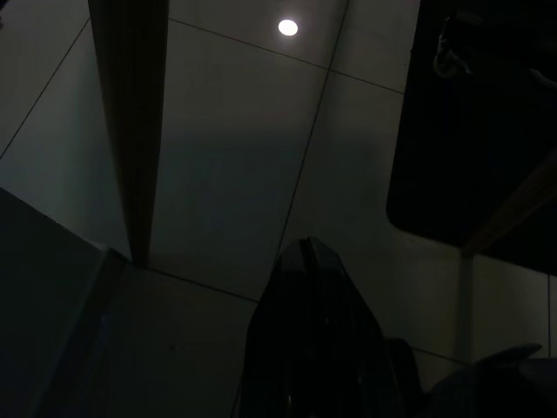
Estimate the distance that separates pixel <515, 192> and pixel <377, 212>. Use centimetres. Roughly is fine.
Close to 25 centimetres.
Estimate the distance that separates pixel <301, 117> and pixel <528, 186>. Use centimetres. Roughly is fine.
Close to 46 centimetres.
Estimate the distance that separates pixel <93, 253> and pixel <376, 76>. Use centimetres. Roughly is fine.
Close to 73 centimetres.
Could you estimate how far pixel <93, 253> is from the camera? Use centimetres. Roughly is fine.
The depth is 50 centimetres.
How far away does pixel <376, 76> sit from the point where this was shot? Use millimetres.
Roughly 853 millimetres from the viewpoint.
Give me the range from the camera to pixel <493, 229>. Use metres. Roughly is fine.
I'd estimate 0.64 metres.
